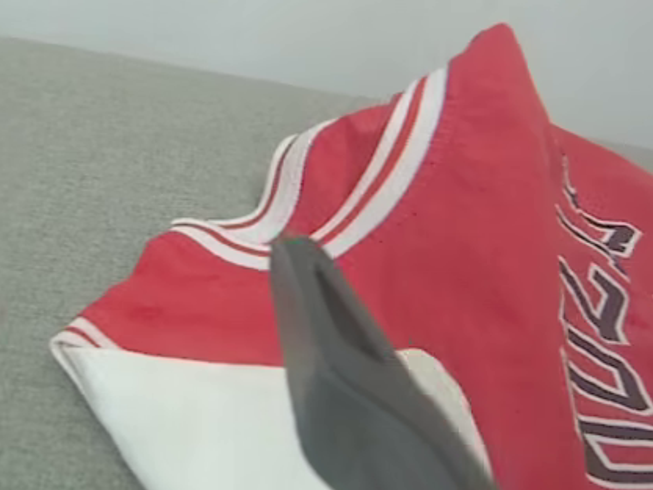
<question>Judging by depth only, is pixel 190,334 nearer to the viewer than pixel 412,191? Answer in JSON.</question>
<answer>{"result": true}</answer>
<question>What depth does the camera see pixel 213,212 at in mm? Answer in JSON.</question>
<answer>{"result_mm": 298}</answer>
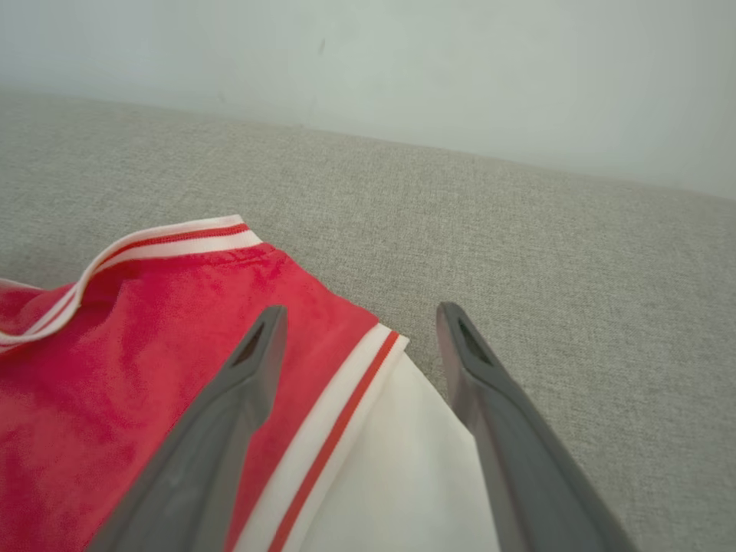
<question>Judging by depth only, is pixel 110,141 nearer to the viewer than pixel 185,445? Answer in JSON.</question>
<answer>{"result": false}</answer>
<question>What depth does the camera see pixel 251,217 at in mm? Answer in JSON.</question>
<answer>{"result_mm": 197}</answer>
